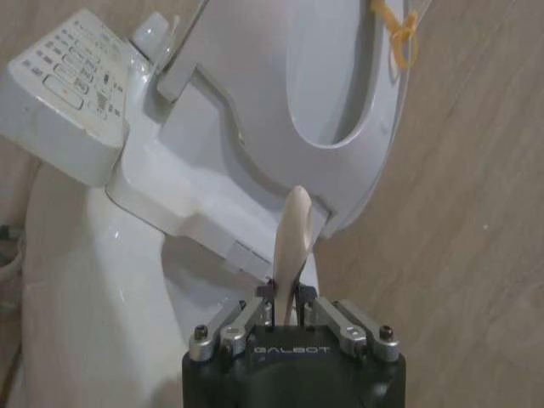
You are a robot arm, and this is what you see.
Q: What's farther from the viewpoint: the pale handle at (291,246) or the point at (218,329)?
A: the pale handle at (291,246)
Q: What's farther from the viewpoint: the point at (522,93) or the point at (282,186)?
A: the point at (522,93)
Q: What's farther from the viewpoint: the point at (479,366) or the point at (385,196)?
A: the point at (385,196)
Q: what is distance of the point at (269,292) to the camera
No need to be exact.
A: about 177 mm
Q: Need depth of the point at (82,167) from the camera. No need to be exact.
A: about 174 mm
Q: In three-dimensional space, how far apart are the pale handle at (291,246) and the point at (218,329)? No need to be exact.
A: about 63 mm
